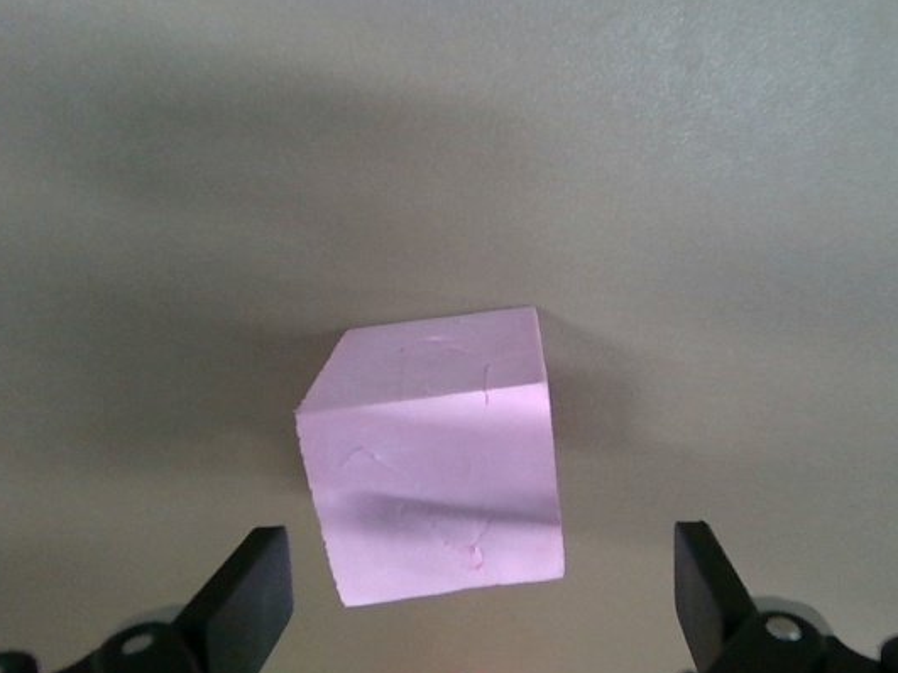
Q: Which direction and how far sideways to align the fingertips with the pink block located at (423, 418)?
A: left: 15 millimeters
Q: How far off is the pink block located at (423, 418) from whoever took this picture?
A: around 163 millimeters
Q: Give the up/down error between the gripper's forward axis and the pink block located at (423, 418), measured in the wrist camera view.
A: up: 29 millimeters
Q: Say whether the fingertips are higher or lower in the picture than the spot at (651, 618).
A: higher
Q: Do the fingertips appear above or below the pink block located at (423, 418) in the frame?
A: below
